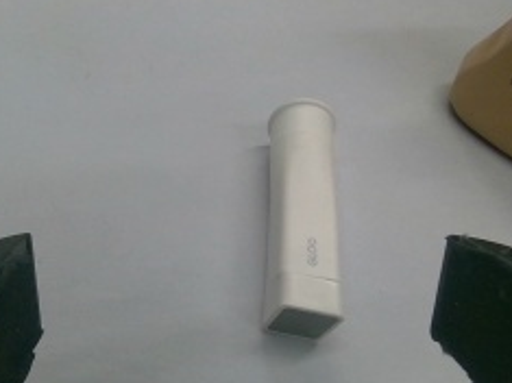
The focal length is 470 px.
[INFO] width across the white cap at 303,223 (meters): 0.02
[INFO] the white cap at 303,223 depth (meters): 0.15
